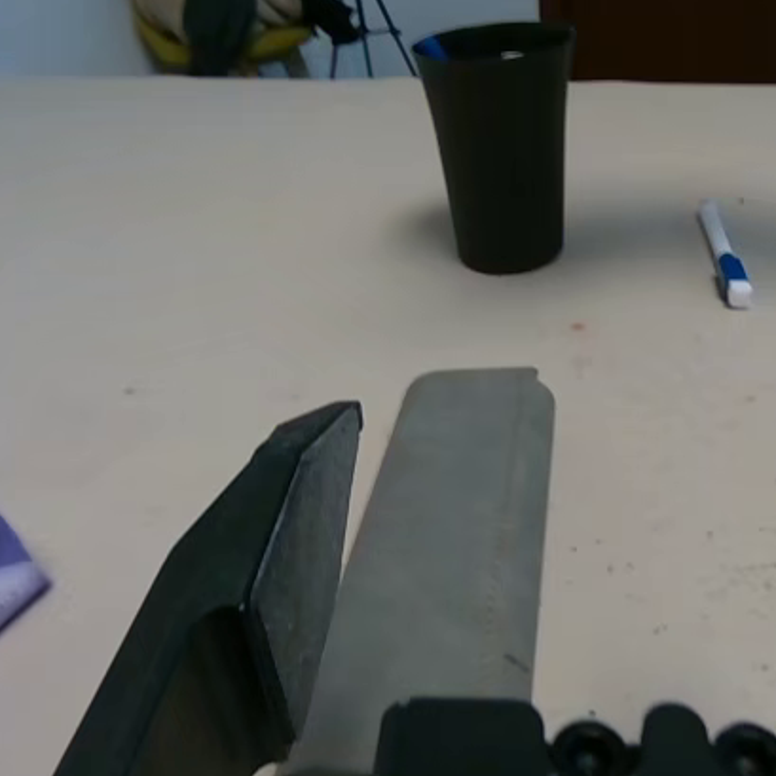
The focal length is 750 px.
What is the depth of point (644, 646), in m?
0.211
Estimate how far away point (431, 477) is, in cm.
23.9
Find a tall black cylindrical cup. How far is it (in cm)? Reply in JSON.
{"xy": [494, 78], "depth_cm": 33.0}
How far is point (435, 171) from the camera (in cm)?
53.6
